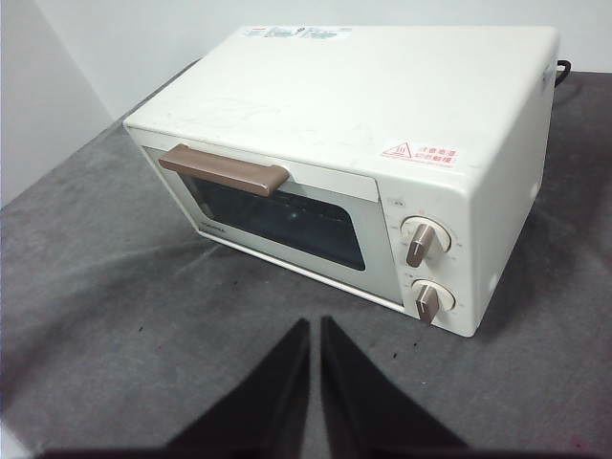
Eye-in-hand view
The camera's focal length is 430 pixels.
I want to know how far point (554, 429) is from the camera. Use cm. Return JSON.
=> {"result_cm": 33.9}
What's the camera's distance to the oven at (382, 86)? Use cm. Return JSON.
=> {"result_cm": 35.8}
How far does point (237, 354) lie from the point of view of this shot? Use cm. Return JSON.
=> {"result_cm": 45.6}
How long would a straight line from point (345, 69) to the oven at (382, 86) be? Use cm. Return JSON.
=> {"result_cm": 5.5}
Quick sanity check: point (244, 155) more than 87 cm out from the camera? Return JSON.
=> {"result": false}
